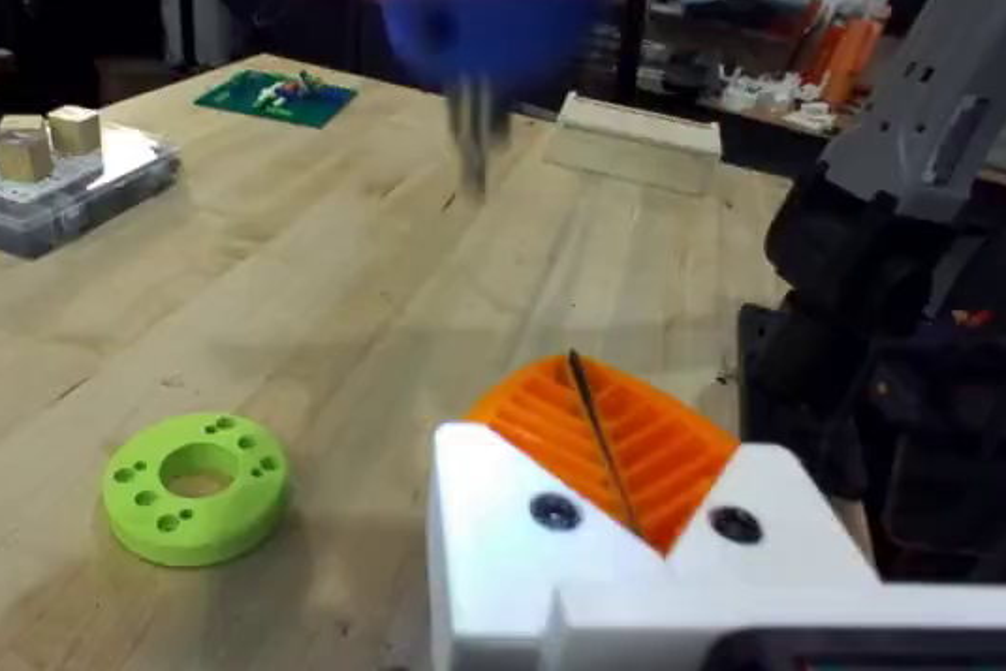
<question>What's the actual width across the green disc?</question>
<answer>8.4 centimetres.</answer>
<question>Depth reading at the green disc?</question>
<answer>30.3 centimetres.</answer>
